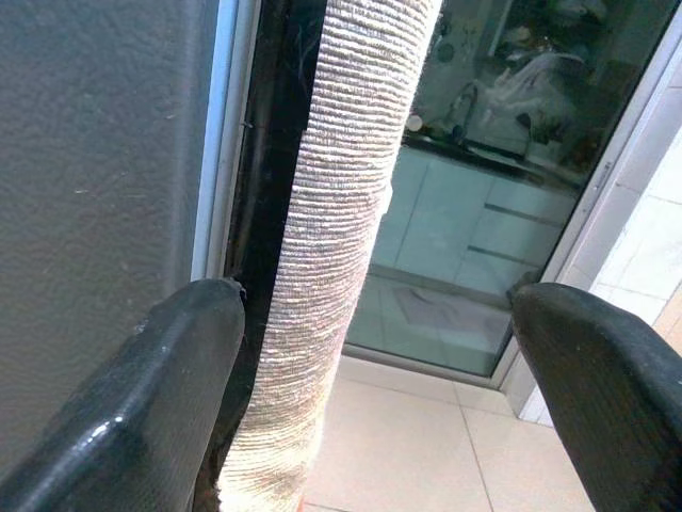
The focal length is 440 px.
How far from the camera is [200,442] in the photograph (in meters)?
0.076

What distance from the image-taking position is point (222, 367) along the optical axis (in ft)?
0.286

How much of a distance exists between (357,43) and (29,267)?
0.094m

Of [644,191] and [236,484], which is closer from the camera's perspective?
[236,484]

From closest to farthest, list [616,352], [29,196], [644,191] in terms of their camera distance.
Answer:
[616,352]
[29,196]
[644,191]

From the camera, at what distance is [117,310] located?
111mm

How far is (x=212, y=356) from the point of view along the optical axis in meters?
0.080

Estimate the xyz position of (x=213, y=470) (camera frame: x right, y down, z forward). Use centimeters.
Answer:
(-3.7, 6.2, 12.2)

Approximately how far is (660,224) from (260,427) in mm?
1154

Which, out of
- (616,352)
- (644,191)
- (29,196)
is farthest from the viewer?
(644,191)

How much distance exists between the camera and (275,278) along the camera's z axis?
0.345 ft

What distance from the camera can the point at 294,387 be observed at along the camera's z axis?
123 mm

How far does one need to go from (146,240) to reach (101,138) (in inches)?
0.99

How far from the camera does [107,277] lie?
0.108m

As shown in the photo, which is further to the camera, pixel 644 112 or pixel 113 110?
pixel 644 112

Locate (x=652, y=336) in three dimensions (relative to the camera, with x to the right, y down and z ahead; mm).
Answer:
(49, 13, 68)

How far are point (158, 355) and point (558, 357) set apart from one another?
71 mm

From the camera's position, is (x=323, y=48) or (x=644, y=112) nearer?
(x=323, y=48)

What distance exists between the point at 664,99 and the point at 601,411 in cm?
115.5

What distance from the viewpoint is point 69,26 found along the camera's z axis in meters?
0.082

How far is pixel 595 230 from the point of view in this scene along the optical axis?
107.6cm

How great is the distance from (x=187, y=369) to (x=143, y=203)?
4.9 centimetres

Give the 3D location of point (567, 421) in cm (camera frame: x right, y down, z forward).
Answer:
(4.1, 3.1, 7.8)
